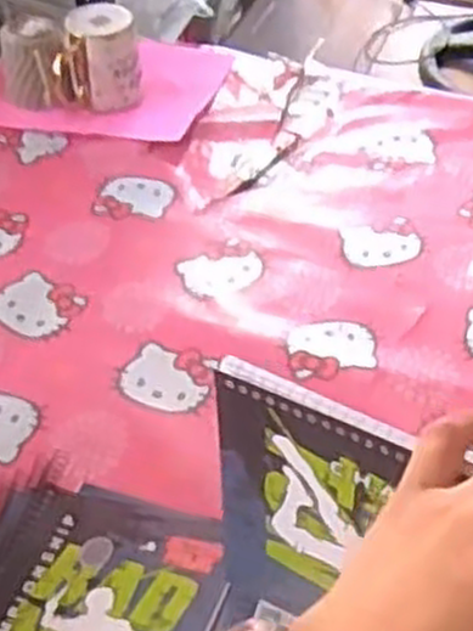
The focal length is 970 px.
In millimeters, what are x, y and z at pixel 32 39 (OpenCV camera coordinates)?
(-228, -310, 1102)

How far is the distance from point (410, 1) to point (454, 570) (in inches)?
73.70

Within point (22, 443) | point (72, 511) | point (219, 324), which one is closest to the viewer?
point (72, 511)

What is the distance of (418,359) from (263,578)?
403 mm

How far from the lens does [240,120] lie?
3.571 feet

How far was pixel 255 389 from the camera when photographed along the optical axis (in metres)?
0.39

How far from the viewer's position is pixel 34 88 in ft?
3.63

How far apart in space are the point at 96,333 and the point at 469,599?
0.61m

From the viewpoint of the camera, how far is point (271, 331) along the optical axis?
84.8 cm

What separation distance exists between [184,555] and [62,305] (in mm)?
325

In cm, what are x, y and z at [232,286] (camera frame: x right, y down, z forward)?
(-0.3, -2.7, 89.8)

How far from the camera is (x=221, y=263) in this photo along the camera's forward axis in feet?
3.02

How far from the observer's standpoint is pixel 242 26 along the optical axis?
1805mm

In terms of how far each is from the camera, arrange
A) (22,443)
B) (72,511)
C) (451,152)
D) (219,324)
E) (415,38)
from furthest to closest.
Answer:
(415,38), (451,152), (219,324), (22,443), (72,511)

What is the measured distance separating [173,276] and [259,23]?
3.465 feet

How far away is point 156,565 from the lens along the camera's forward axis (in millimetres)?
620

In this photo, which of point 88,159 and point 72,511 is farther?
point 88,159

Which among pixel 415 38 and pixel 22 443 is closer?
pixel 22 443

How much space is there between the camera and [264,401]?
0.39 meters

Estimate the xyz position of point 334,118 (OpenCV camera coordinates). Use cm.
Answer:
(11.2, -22.4, 109.0)

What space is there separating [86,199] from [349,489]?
0.66 meters

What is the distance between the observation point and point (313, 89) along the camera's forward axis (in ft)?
3.70
